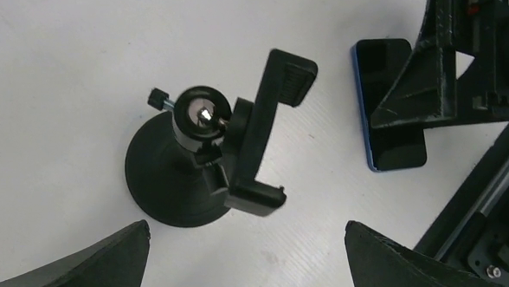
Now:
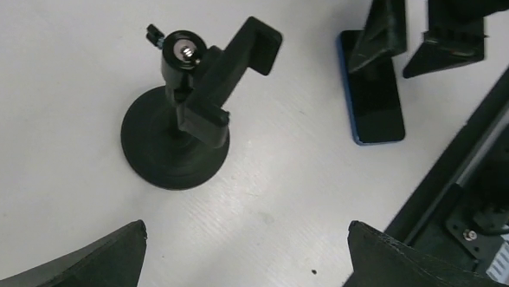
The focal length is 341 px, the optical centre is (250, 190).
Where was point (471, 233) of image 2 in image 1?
[495, 270]
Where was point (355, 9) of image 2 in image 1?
[375, 14]
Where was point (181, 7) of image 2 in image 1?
[176, 14]
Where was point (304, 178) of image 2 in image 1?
[312, 211]
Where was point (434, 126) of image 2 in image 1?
[459, 148]
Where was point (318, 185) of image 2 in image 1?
[328, 218]
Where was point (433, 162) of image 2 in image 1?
[455, 190]
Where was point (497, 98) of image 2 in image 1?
out of view
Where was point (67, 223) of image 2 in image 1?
hidden
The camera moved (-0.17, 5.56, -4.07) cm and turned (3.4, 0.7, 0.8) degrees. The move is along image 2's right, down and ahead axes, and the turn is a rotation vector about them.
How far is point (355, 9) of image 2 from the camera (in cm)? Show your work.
In image 1: (375, 14)
Lens distortion: small
Corrected for the turn = (375, 14) rotated by (-3.4, -0.7, -0.8) degrees = (365, 38)
Parallax in y = 38 - 9 = 29 px
Pixels from centre = 38 - 190 = -152 px
Depth = (focal length * move down - pixels from centre * move ahead) / parallax = (341 * 5.56 - (-152) * (-4.07)) / 29 = (1895.96 - 618.64) / 29 = 1277.32 / 29 = 44.0 cm
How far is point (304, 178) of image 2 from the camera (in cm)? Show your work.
In image 1: (312, 211)
Lens distortion: small
Corrected for the turn = (312, 211) rotated by (-3.4, -0.7, -0.8) degrees = (308, 230)
Parallax in y = 230 - 178 = 52 px
Pixels from centre = 230 - 190 = 40 px
Depth = (focal length * move down - pixels from centre * move ahead) / parallax = (341 * 5.56 - 40 * (-4.07)) / 52 = (1895.96 - (-162.8)) / 52 = 2058.76 / 52 = 39.6 cm
